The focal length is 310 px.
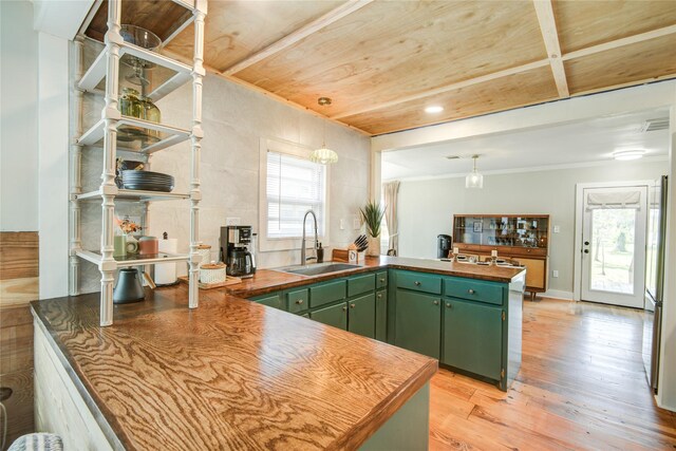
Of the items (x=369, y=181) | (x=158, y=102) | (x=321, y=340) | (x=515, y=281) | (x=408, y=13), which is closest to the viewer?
(x=321, y=340)

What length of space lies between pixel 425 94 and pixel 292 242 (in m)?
1.70

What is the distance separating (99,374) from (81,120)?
1394 millimetres

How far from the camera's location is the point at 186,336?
3.46 feet

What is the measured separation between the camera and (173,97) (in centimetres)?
203

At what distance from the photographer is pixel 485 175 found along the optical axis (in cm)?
645

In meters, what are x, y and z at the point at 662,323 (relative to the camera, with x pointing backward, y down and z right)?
(-2.22, 0.70, 2.30)

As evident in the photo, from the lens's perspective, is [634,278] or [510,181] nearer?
[634,278]

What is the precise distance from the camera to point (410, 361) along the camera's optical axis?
91cm

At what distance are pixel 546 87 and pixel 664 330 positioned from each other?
6.37ft

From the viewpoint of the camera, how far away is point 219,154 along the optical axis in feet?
7.48

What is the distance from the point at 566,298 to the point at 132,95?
6.75 metres

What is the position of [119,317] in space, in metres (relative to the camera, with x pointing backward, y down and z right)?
(-1.22, 0.36, -0.85)

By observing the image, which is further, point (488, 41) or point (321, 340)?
point (488, 41)

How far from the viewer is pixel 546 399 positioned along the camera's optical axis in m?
2.29

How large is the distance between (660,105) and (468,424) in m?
2.65

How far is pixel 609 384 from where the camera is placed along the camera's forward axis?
254cm

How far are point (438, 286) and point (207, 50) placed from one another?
2.42 metres

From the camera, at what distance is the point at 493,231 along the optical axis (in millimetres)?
6191

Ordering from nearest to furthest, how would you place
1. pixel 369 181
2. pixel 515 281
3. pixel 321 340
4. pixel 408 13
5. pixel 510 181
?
pixel 321 340 → pixel 408 13 → pixel 515 281 → pixel 369 181 → pixel 510 181

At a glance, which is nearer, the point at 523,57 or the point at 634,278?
the point at 523,57

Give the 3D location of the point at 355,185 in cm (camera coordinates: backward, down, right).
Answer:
(-364, -47, 20)

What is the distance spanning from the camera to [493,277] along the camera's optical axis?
2350 millimetres
